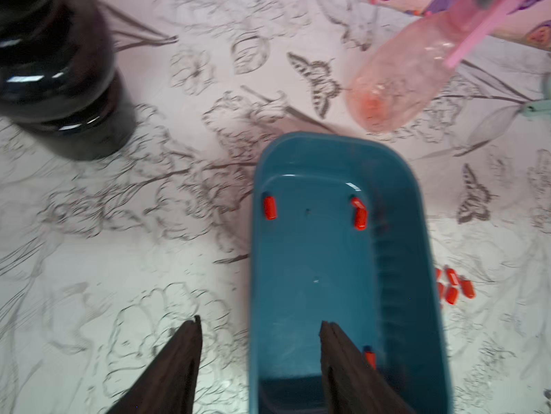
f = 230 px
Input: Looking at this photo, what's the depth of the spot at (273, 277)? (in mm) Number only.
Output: 233
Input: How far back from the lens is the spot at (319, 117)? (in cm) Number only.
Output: 29.3
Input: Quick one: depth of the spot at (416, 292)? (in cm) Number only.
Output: 21.9
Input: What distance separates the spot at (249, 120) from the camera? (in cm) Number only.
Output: 26.5
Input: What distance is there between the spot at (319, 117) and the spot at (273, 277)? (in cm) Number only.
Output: 19.0
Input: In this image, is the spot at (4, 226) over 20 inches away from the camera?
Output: No.
